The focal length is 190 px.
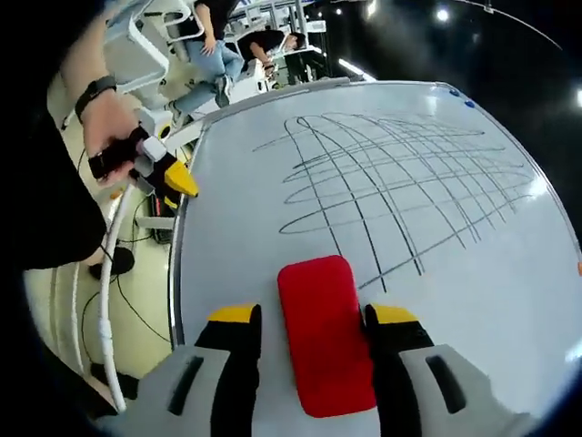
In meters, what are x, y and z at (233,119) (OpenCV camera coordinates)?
(-0.142, -0.192, 0.311)

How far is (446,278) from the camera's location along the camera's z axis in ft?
0.407

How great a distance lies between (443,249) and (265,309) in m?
0.158

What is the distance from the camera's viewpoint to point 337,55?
295.6 centimetres

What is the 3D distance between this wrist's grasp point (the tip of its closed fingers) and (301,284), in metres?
0.020

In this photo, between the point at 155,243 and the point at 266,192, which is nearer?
the point at 266,192

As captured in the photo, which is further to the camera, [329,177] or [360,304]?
[329,177]

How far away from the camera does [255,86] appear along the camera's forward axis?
1380 mm

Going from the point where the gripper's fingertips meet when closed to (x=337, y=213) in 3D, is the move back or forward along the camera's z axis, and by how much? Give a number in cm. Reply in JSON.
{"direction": "forward", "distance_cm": 4.3}

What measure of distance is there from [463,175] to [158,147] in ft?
1.211

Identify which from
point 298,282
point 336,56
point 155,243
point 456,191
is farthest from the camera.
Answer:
point 336,56

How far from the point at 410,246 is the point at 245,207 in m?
0.161

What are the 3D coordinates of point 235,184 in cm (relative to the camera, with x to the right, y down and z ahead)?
(-8.5, -4.3, 21.2)

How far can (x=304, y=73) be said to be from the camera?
12.503ft

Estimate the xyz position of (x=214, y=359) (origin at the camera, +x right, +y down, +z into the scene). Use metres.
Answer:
(-0.038, 0.056, 0.056)

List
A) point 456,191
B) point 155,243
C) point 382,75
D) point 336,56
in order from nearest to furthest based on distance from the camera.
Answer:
1. point 456,191
2. point 155,243
3. point 382,75
4. point 336,56

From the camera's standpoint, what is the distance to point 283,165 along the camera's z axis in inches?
8.40

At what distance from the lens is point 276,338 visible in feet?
0.409

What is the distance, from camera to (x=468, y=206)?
15.0 centimetres

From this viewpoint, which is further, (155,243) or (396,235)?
(155,243)

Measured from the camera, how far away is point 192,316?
139 mm

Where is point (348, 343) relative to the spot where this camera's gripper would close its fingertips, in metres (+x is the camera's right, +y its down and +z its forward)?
(0.013, 0.017, -0.033)

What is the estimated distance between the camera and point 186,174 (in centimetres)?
19.7

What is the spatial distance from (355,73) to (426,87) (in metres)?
3.617

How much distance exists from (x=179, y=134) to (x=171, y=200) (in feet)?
0.703

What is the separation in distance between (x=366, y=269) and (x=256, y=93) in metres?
1.845

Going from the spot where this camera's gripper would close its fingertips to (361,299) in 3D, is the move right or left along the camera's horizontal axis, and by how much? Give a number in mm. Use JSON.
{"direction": "right", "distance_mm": 29}
